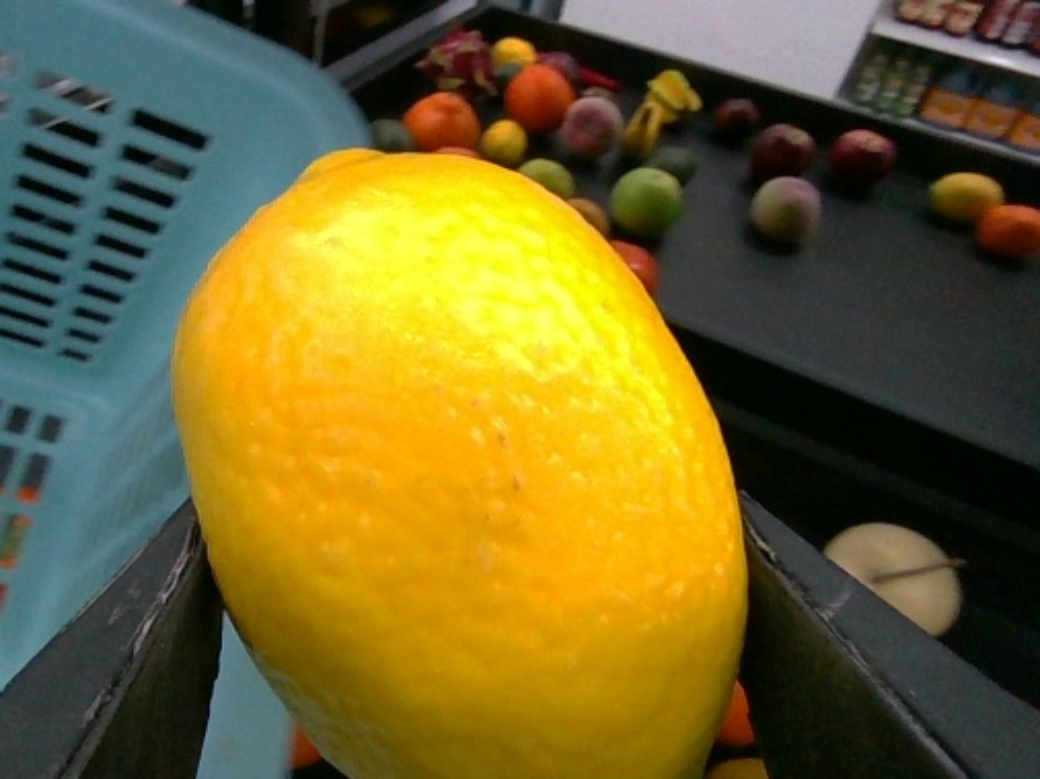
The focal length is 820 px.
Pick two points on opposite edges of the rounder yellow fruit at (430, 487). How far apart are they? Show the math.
True size: about 5.5 cm
Opposite edges: (192, 487), (732, 487)
Apparent size = 732 - 192 = 540 px
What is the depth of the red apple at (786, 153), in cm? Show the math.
True size: about 8.0 cm
Opposite edges: (751, 153), (814, 153)
Apparent size = 814 - 751 = 63 px
Depth = focal length * true size / apparent size = 820 * 8.0 / 63 = 104.1 cm
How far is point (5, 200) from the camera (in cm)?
29.1
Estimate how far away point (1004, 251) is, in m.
1.017
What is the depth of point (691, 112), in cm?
117.7
